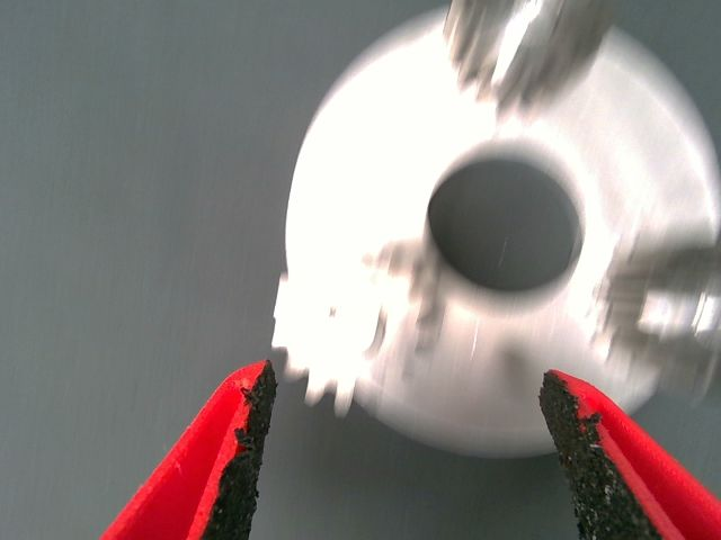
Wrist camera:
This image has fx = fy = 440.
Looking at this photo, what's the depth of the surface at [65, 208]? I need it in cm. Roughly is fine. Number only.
14
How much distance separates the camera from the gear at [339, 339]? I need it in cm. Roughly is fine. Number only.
14
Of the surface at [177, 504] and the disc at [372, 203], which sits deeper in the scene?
disc at [372, 203]
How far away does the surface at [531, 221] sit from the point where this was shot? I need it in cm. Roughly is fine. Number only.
14
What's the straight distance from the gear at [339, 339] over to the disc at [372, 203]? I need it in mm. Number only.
44
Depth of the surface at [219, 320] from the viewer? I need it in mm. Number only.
140
